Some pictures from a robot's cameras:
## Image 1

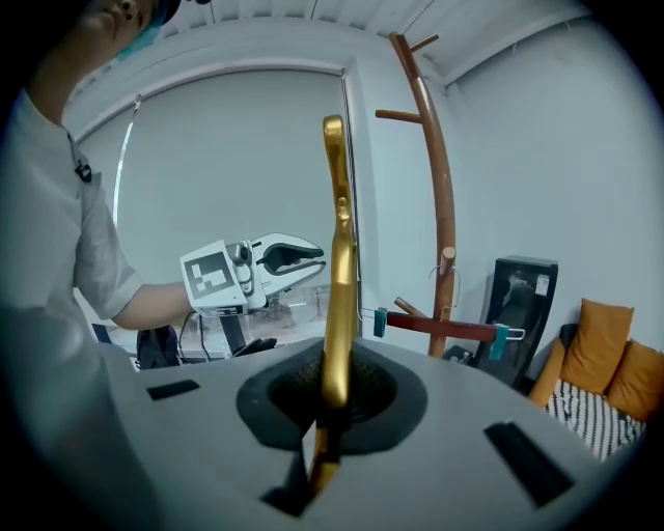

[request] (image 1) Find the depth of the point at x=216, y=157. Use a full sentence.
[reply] From the look of it, the point at x=216, y=157 is 29.1 in from the camera.
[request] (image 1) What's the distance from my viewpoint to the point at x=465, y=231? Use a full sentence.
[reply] The point at x=465, y=231 is at a depth of 41.1 in.
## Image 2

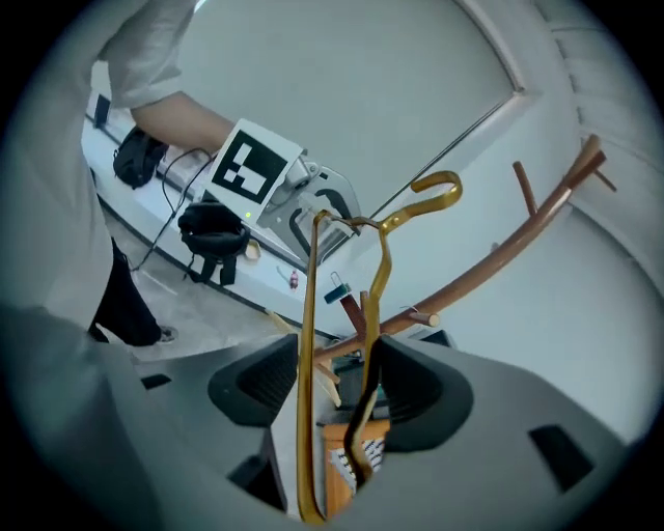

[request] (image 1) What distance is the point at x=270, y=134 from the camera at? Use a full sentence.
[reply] The camera is separated from the point at x=270, y=134 by 31.8 in.
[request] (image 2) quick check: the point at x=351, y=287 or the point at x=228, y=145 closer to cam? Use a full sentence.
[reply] Of the point at x=351, y=287 and the point at x=228, y=145, the one in front from the camera's view is the point at x=228, y=145.
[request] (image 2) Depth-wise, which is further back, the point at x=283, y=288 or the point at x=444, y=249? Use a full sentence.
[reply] Between the point at x=283, y=288 and the point at x=444, y=249, the one lying at greater depth is the point at x=283, y=288.
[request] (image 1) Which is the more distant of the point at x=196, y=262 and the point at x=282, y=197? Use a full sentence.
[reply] Of the two, the point at x=196, y=262 and the point at x=282, y=197, the farther is the point at x=282, y=197.
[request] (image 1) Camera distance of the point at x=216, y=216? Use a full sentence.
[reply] The point at x=216, y=216 sits 31.3 in from the camera.
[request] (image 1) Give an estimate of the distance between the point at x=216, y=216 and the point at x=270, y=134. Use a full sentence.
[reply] The distance separating the point at x=216, y=216 and the point at x=270, y=134 is roughly 24.6 in.
